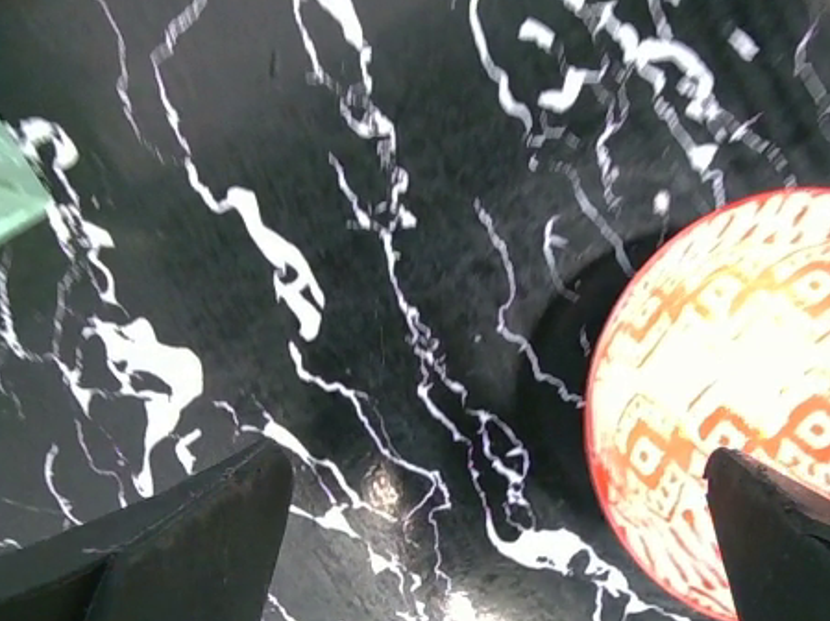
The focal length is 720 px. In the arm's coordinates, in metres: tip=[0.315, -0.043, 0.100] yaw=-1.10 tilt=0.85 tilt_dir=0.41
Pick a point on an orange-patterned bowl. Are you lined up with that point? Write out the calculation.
Orange-patterned bowl: pixel (810, 331)
Where the gripper would land if lowered straight down: (486, 422)
Gap right in the image ≈ 0.103 m
Gap up in the image ≈ 0.032 m
Image right, in the arm's axes = (cos(yaw), sin(yaw)) = (cos(-1.10), sin(-1.10)) = (0.454, -0.891)
Image up, in the arm's axes = (-sin(yaw), cos(yaw)) = (0.891, 0.454)
Move = gap right · image right + gap up · image up = 0.103 · (0.454, -0.891) + 0.032 · (0.891, 0.454) = (0.075, -0.077) m
Goal = tip + move = (0.315, -0.043) + (0.075, -0.077) = (0.390, -0.120) m
Length of the move = √(0.075² + (-0.077)²) = 0.107 m
Lined up (within 0.02 m)? 0.107 ≥ 0.02, so no
